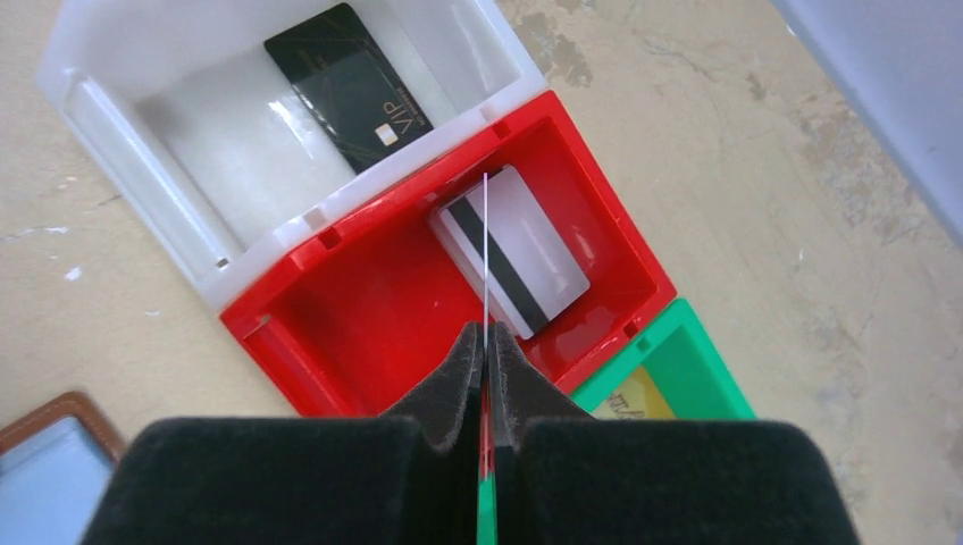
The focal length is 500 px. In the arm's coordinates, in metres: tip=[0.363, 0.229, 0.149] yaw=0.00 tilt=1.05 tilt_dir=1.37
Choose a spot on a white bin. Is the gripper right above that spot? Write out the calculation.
White bin: at (125, 148)
Where the gripper would land: (407, 335)
Gap right in the image: about -0.128 m
Gap up in the image: about 0.076 m
Image right, in the arm's axes = (cos(yaw), sin(yaw)) = (cos(0.00), sin(0.00)) = (1.000, 0.000)
Image up, in the arm's axes = (-sin(yaw), cos(yaw)) = (0.000, 1.000)
Move = gap right * image right + gap up * image up = -0.128 * (1.000, 0.000) + 0.076 * (0.000, 1.000) = (-0.128, 0.076) m
Goal = tip + move = (0.363, 0.229) + (-0.128, 0.076) = (0.235, 0.305) m
Distance to move = sqrt((-0.128)^2 + 0.076^2) = 0.149 m
Lined up (within 0.02 m)? 0.149 >= 0.02, so no
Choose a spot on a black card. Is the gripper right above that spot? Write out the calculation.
Black card: at (350, 85)
Where the gripper would land: (407, 335)
Gap right in the image: about -0.037 m
Gap up in the image: about 0.137 m
Image right, in the arm's axes = (cos(yaw), sin(yaw)) = (cos(0.00), sin(0.00)) = (1.000, 0.000)
Image up, in the arm's axes = (-sin(yaw), cos(yaw)) = (0.000, 1.000)
Move = gap right * image right + gap up * image up = -0.037 * (1.000, 0.000) + 0.137 * (0.000, 1.000) = (-0.037, 0.137) m
Goal = tip + move = (0.363, 0.229) + (-0.037, 0.137) = (0.326, 0.366) m
Distance to move = sqrt((-0.037)^2 + 0.137^2) = 0.142 m
Lined up (within 0.02 m)? 0.142 >= 0.02, so no
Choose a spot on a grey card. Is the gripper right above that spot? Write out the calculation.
Grey card: at (526, 256)
Where the gripper would land: (407, 335)
Gap right in the image: about 0.062 m
Gap up in the image: about 0.044 m
Image right, in the arm's axes = (cos(yaw), sin(yaw)) = (cos(0.00), sin(0.00)) = (1.000, 0.000)
Image up, in the arm's axes = (-sin(yaw), cos(yaw)) = (0.000, 1.000)
Move = gap right * image right + gap up * image up = 0.062 * (1.000, 0.000) + 0.044 * (0.000, 1.000) = (0.062, 0.044) m
Goal = tip + move = (0.363, 0.229) + (0.062, 0.044) = (0.425, 0.273) m
Distance to move = sqrt(0.062^2 + 0.044^2) = 0.076 m
Lined up (within 0.02 m)? 0.076 >= 0.02, so no
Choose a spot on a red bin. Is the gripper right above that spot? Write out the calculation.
Red bin: at (341, 318)
Where the gripper would land: (407, 335)
Gap right in the image: about -0.036 m
Gap up in the image: about 0.009 m
Image right, in the arm's axes = (cos(yaw), sin(yaw)) = (cos(0.00), sin(0.00)) = (1.000, 0.000)
Image up, in the arm's axes = (-sin(yaw), cos(yaw)) = (0.000, 1.000)
Move = gap right * image right + gap up * image up = -0.036 * (1.000, 0.000) + 0.009 * (0.000, 1.000) = (-0.036, 0.009) m
Goal = tip + move = (0.363, 0.229) + (-0.036, 0.009) = (0.327, 0.238) m
Distance to move = sqrt((-0.036)^2 + 0.009^2) = 0.037 m
Lined up (within 0.02 m)? 0.037 >= 0.02, so no
